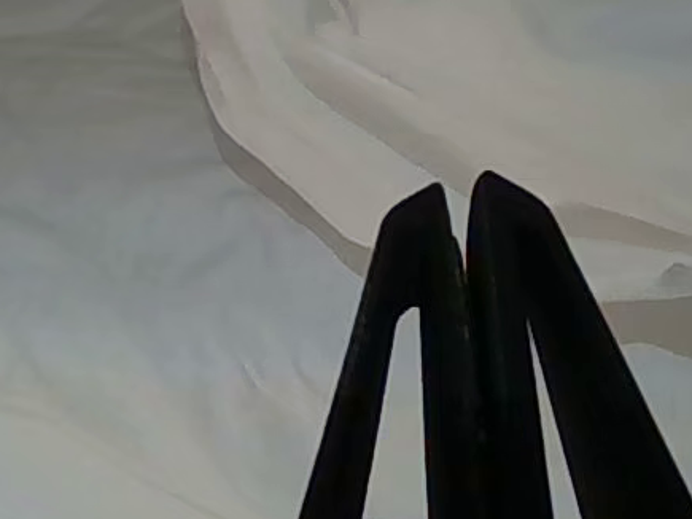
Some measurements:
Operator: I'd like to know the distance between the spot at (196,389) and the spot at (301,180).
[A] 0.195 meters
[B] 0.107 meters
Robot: [B] 0.107 meters
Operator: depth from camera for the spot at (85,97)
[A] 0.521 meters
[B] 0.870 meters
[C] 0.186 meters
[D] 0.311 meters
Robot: [A] 0.521 meters
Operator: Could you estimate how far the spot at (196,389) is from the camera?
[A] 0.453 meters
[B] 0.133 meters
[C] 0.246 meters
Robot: [A] 0.453 meters
